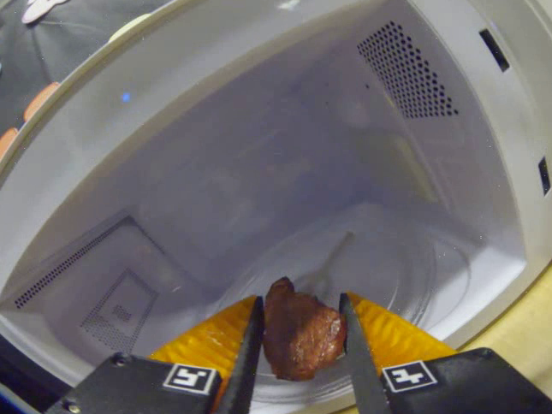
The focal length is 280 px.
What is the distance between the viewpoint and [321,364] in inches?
3.91

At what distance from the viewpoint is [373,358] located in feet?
0.243

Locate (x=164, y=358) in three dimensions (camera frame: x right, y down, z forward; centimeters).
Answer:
(-3.8, 5.9, 7.4)

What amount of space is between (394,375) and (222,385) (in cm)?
4.9

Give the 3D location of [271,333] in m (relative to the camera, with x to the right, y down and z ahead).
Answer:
(-0.003, 0.066, 0.114)

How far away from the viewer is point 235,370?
0.072 meters

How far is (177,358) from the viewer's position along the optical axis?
0.249 feet

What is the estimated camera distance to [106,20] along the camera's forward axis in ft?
1.314

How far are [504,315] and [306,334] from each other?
15.1 centimetres

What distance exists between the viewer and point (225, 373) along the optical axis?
0.071 meters

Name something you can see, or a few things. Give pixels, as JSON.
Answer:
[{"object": "glass turntable", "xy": [399, 277]}]

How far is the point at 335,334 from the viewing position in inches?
4.12

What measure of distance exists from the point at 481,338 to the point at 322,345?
13.1 centimetres

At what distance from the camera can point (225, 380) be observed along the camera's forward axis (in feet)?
0.221

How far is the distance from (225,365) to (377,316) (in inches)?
2.72
